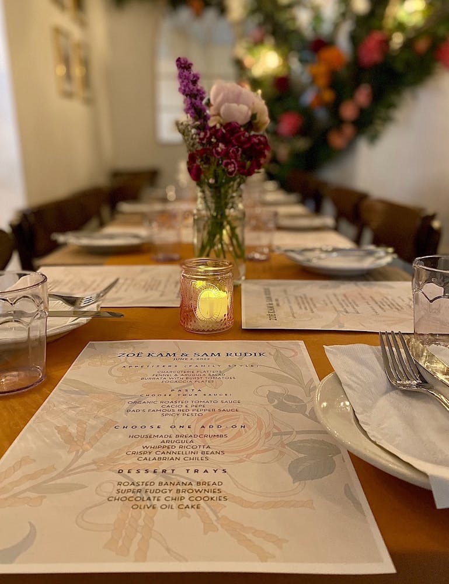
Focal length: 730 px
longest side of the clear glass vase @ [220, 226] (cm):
12.3
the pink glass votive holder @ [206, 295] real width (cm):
5.3
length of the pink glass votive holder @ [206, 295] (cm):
7.7
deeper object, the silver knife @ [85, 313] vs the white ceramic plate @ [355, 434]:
silver knife
